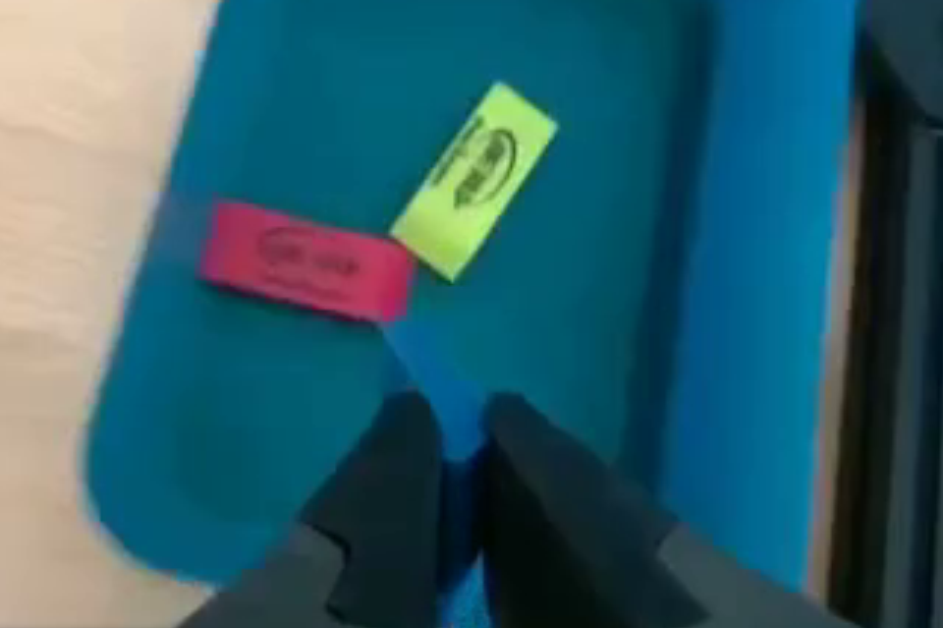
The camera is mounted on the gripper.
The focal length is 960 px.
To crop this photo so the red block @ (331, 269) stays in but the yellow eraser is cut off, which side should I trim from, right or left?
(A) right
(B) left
A

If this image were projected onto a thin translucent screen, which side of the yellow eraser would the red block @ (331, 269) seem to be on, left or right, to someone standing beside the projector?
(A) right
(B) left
B

